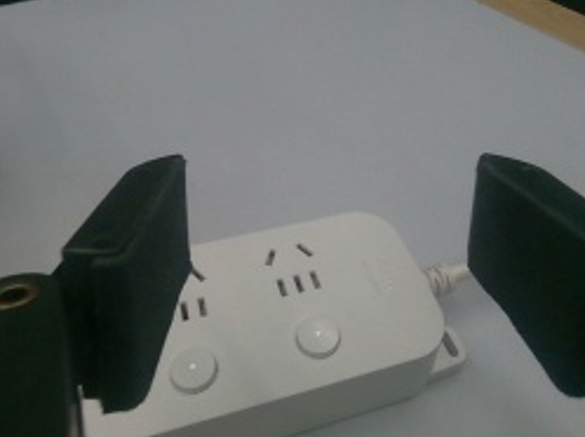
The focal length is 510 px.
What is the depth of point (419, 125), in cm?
31.2
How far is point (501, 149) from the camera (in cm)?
29.6
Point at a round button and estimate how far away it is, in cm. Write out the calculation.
Location: (196, 365)
Edges: (176, 387), (211, 352)
Apparent span = √((211 − 176)² + (387 − 352)²) = 49 px
Physical span ≈ 1.5 cm
Distance from the camera = focal length × physical span ÷ apparent span = 510 × 1.5 ÷ 49 = 15.6 cm
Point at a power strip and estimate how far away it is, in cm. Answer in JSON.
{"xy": [308, 341], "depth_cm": 17.0}
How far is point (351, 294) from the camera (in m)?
0.18
